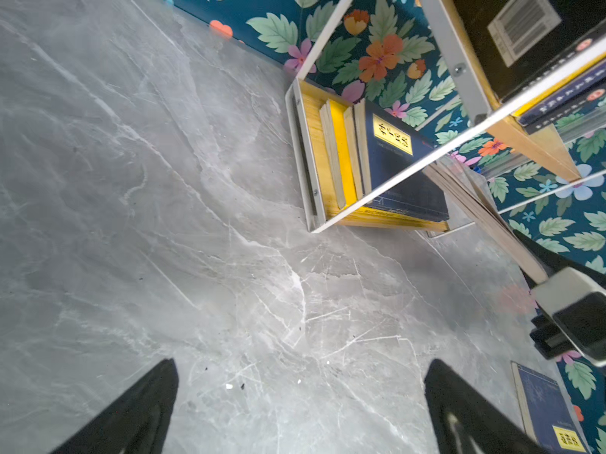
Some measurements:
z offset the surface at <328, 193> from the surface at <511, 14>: 13.2 centimetres
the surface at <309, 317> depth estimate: 27.8 centimetres
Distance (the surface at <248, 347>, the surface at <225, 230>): 10.7 centimetres
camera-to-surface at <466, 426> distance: 7.1 centimetres
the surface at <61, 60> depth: 22.8 centimetres
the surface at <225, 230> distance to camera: 25.8 centimetres
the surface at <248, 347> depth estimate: 23.2 centimetres
